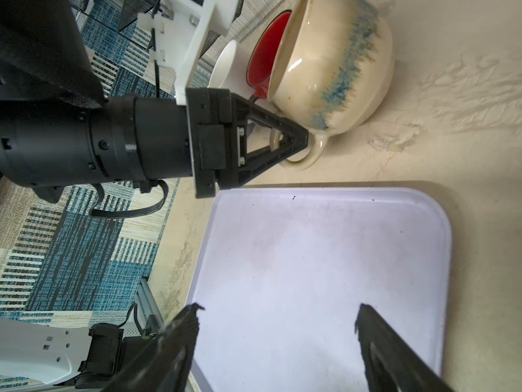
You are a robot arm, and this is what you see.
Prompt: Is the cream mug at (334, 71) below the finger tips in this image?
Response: no

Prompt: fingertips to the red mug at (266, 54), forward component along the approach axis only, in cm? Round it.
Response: roughly 28 cm

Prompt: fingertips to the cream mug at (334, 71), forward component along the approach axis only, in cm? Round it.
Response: roughly 11 cm

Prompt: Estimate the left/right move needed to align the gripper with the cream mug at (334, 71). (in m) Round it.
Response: right: 0.04 m

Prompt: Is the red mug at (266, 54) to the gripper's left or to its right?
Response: left

